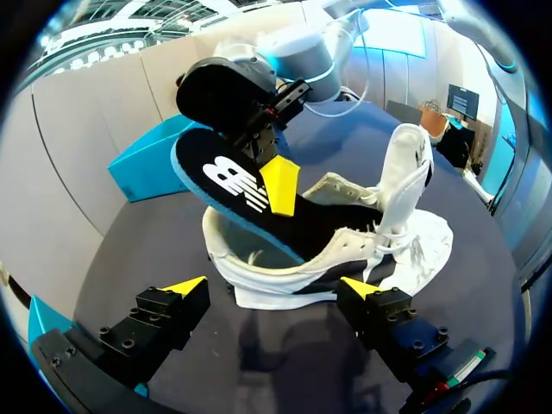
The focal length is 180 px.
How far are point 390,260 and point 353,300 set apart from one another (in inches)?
3.28

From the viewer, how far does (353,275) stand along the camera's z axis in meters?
0.133

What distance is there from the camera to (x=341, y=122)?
1.831 ft

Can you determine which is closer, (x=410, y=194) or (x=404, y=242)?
(x=410, y=194)

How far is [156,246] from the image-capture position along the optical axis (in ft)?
0.950

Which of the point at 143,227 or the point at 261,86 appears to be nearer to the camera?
the point at 261,86

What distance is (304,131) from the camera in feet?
1.726

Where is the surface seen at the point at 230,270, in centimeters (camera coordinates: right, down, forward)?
(-3.7, 5.0, 14.6)

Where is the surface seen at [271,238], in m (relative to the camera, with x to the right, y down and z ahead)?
(-0.002, 0.016, 0.111)

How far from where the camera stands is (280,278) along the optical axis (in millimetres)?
133

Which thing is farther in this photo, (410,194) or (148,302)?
(410,194)

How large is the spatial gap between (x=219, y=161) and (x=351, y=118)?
65.2 cm

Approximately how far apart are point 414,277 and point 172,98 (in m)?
2.657

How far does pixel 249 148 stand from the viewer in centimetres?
16.0

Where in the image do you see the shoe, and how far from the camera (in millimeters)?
(362, 245), 118 millimeters

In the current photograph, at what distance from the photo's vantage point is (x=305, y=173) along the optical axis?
360mm

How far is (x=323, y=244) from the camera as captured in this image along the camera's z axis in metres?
0.140

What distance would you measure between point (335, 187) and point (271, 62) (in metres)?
0.214
